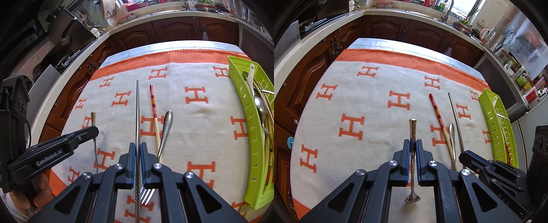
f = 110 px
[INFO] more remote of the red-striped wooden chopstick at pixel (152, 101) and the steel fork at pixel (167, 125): the red-striped wooden chopstick
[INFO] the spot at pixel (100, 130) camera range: 0.23 m
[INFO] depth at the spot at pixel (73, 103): 0.44 m
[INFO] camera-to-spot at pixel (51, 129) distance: 0.32 m
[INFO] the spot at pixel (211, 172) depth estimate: 0.11 m
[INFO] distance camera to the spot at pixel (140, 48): 0.39 m
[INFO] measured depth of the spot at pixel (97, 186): 0.06 m
